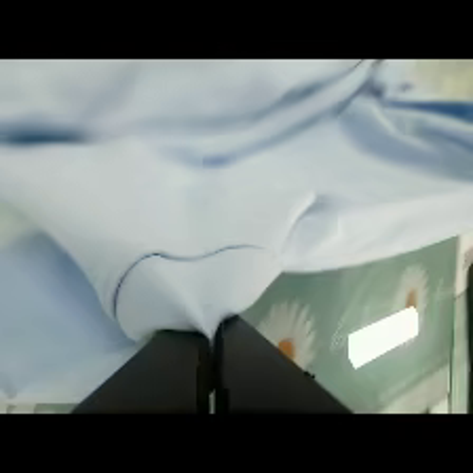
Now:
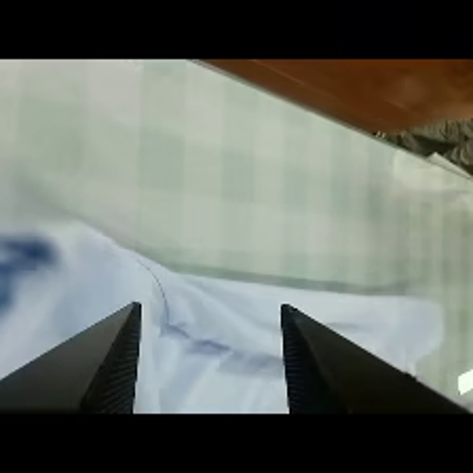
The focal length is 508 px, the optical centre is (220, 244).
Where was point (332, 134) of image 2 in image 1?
out of view
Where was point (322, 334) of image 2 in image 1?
on the gripper
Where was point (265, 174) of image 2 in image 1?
out of view
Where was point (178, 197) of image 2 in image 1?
out of view
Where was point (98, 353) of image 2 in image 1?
on the gripper
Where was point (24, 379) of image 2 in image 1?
on the gripper
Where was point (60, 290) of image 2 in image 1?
out of view
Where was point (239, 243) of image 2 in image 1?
out of view
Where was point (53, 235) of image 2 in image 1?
out of view
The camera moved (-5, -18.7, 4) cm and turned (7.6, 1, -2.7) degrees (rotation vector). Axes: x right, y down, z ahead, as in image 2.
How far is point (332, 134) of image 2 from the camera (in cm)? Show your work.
Match in image 1: out of view, so can't triangulate
Estimated depth ≈ 49.0 cm
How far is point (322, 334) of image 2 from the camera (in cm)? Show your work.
Match in image 1: it moves with the camera, so can't triangulate
Estimated depth ≈ 10.5 cm
